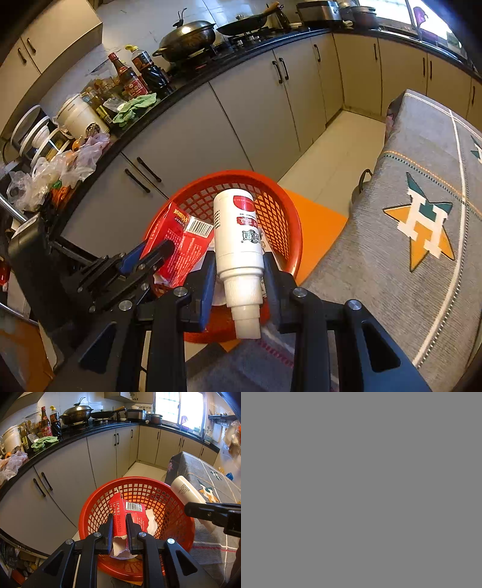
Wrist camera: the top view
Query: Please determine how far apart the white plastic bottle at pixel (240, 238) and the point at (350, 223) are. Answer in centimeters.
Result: 10.5 centimetres
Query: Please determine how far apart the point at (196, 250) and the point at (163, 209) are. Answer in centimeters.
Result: 9.6 centimetres
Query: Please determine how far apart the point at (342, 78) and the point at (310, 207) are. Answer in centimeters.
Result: 141.2 centimetres
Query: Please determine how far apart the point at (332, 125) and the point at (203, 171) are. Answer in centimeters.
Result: 114.4 centimetres
